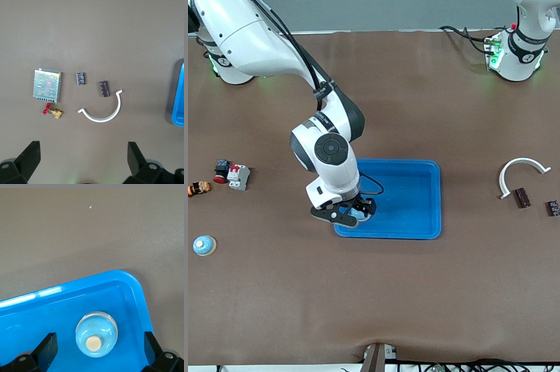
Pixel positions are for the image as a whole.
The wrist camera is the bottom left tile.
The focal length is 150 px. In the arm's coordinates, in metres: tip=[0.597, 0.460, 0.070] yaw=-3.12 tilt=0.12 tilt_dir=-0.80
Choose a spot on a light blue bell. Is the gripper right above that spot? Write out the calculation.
Light blue bell: at (96, 333)
Where the gripper would land: (104, 322)
Offset right in the picture ≈ -0.010 m
Offset up in the picture ≈ -0.012 m
Picture right, in the arm's axes = (cos(yaw), sin(yaw)) = (cos(-3.12), sin(-3.12)) = (-1.000, -0.022)
Picture up, in the arm's axes = (-sin(yaw), cos(yaw)) = (0.022, -1.000)
Move = offset right * picture right + offset up * picture up = -0.010 * (-1.000, -0.022) + (-0.012) * (0.022, -1.000) = (0.010, 0.012) m
New position = tip + move = (0.597, 0.460) + (0.010, 0.012) = (0.607, 0.472) m
Length of the move = sqrt(0.010^2 + 0.012^2) = 0.016 m
Lined up (within 0.02 m)? 0.016 < 0.02, so yes
